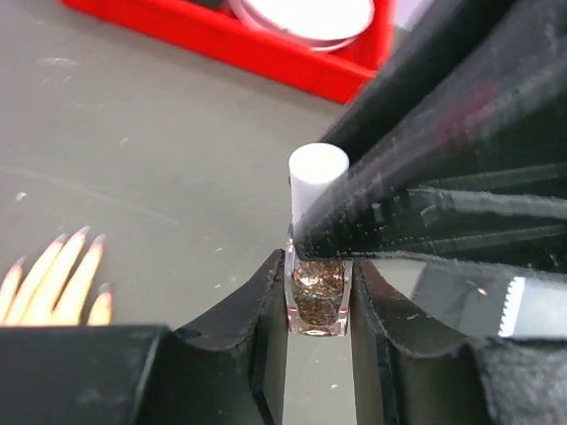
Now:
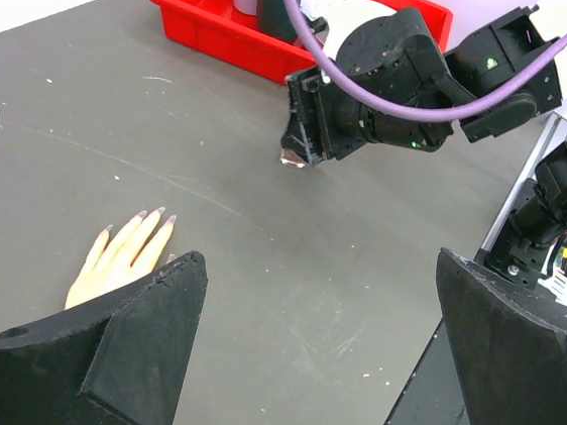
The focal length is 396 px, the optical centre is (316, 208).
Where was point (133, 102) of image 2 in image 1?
[30, 94]
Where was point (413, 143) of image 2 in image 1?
moved
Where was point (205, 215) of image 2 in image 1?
[139, 229]
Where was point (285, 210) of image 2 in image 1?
[231, 212]
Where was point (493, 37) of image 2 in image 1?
moved
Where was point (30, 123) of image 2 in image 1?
out of view
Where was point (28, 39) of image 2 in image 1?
out of view
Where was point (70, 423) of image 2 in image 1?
on the gripper
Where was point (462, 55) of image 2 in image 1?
moved
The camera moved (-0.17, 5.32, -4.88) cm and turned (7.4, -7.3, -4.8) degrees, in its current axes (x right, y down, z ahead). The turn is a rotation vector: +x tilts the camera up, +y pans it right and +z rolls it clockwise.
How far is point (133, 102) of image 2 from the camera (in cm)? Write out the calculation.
Match in image 1: (30, 94)
Lens distortion: small
With the camera's turn undone = (30, 94) rotated by (-7.4, 7.3, 4.8) degrees = (115, 135)
Disparity in y = 135 - 102 = 33 px
Pixels from centre = 135 - 208 = -73 px
Depth = (focal length * move down - pixels from centre * move ahead) / disparity = (396 * 5.32 - (-73) * (-4.88)) / 33 = (2106.72 - 356.24) / 33 = 1750.48 / 33 = 53.0 cm
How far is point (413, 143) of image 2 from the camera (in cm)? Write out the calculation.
Match in image 1: it moved, so can't triangulate
Estimated depth: about 34.4 cm
